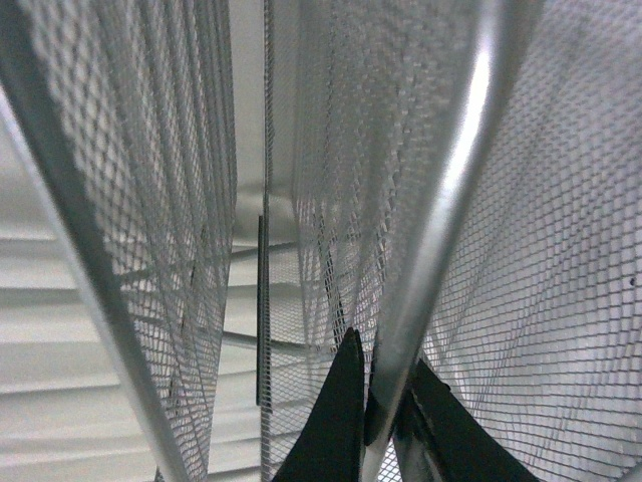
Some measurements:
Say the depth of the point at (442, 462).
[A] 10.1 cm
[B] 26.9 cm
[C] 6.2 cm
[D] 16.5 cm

C

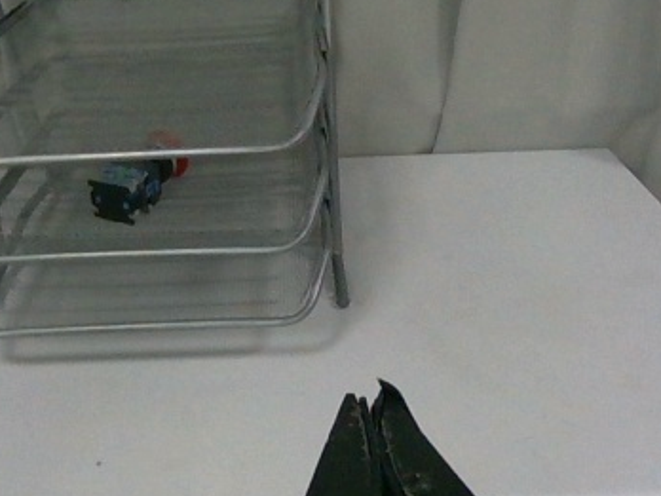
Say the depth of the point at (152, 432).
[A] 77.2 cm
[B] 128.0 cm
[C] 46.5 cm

C

